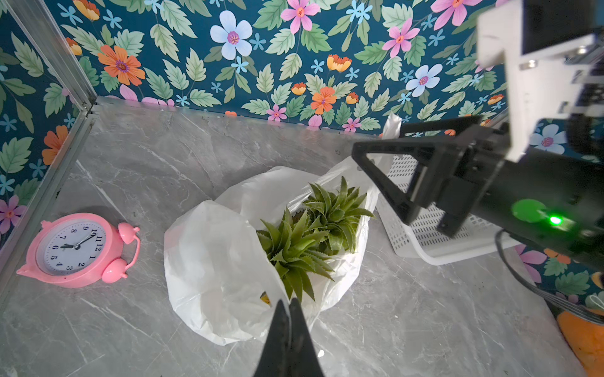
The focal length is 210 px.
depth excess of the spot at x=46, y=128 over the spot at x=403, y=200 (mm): 268
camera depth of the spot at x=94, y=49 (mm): 452
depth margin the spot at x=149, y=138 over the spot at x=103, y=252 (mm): 165
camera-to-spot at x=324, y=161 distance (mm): 595
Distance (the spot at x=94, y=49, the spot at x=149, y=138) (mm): 196
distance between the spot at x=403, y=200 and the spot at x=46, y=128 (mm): 674
